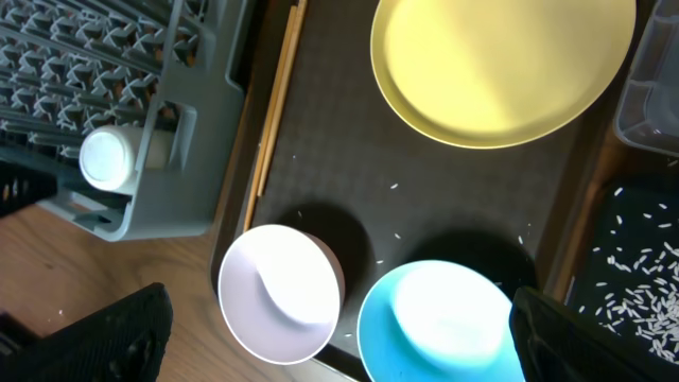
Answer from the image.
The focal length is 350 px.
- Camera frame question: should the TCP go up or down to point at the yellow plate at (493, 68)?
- up
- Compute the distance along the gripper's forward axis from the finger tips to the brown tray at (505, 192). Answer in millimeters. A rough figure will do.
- around 179 mm
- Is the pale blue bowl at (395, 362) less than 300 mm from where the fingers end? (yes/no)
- yes
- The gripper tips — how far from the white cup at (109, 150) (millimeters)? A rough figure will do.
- around 286 mm
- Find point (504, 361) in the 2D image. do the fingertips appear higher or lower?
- higher
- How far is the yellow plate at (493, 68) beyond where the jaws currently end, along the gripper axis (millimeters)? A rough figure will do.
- around 223 mm
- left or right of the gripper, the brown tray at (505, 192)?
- right
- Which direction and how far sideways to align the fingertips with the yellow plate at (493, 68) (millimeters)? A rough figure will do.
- 127 mm to the right
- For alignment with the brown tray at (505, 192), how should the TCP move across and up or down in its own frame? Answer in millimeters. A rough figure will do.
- 135 mm to the right, 46 mm down
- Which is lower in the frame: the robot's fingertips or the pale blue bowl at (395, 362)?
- the pale blue bowl at (395, 362)
